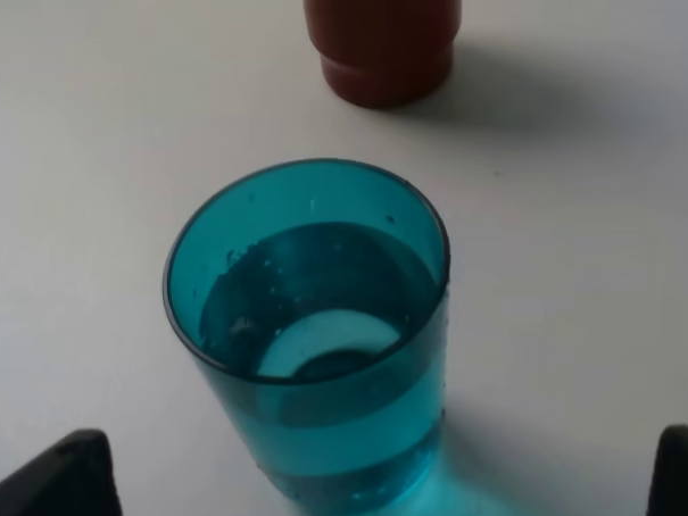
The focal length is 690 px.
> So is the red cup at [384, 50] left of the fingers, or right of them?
Pretty sure it's right.
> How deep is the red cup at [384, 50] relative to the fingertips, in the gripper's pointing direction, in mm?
Roughly 239 millimeters ahead of the tips.
